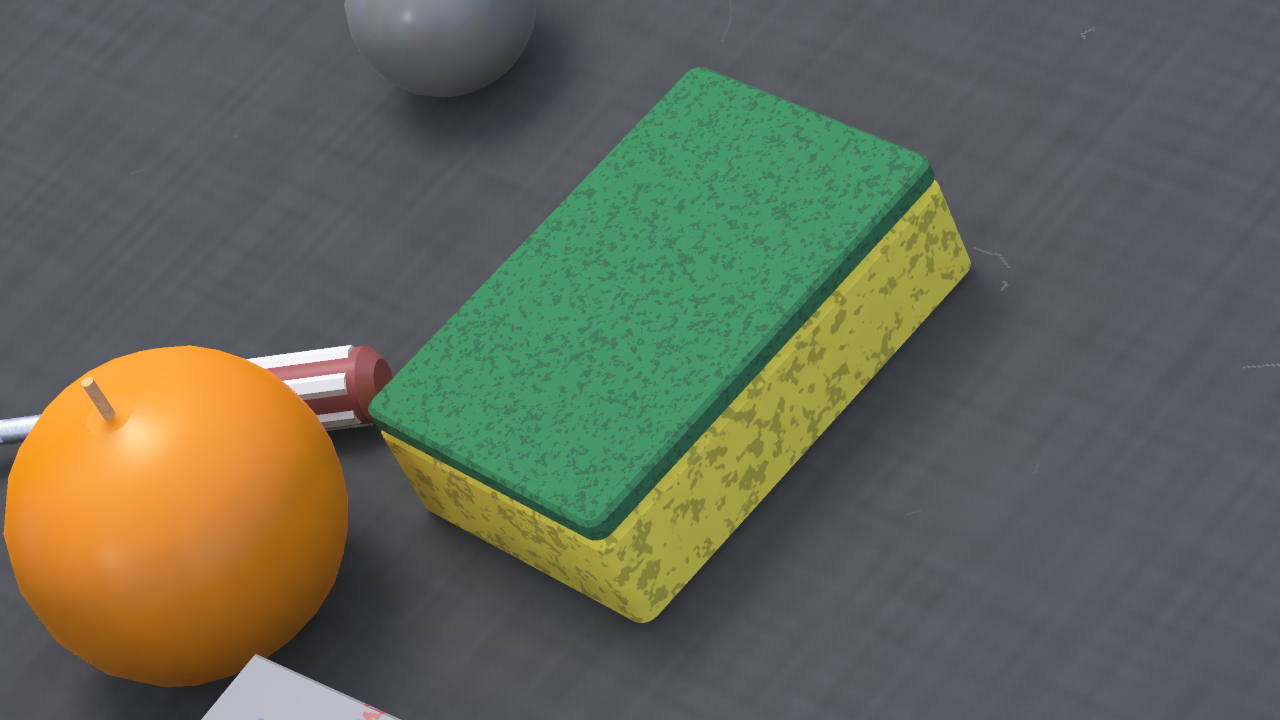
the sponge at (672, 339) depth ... 766mm.
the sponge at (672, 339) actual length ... 111mm.
